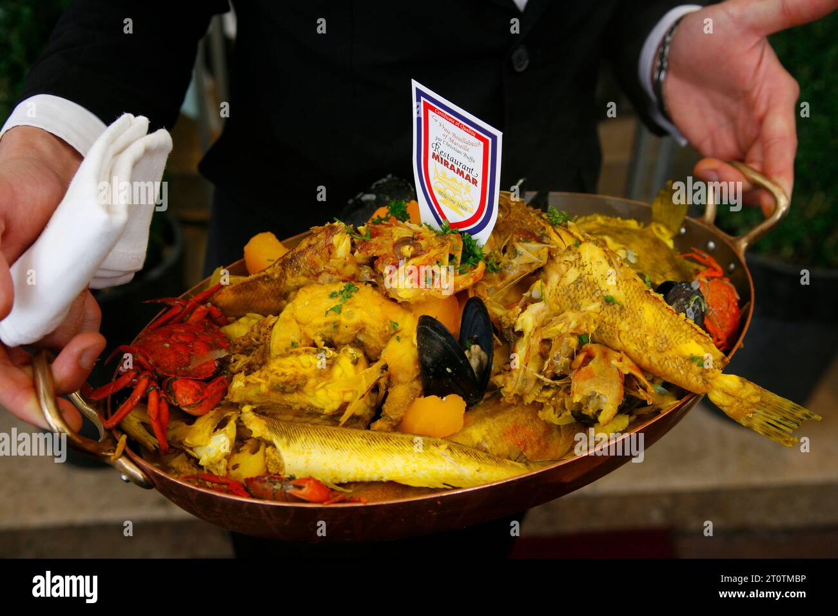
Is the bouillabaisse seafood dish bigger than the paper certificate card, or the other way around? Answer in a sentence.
The bouillabaisse seafood dish is physically larger.
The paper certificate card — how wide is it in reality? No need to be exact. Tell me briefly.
Approximately 68 millimeters.
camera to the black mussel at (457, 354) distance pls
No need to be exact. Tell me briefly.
Looks like 663 millimeters.
